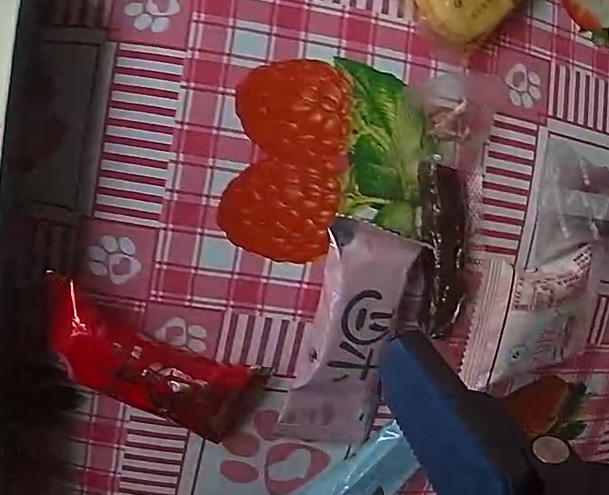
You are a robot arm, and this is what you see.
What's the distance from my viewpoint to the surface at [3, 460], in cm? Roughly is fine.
18 centimetres
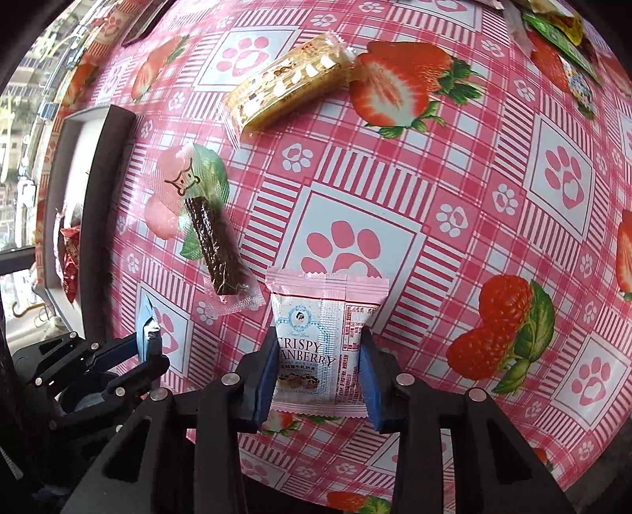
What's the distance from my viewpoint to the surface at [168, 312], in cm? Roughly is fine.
14 centimetres
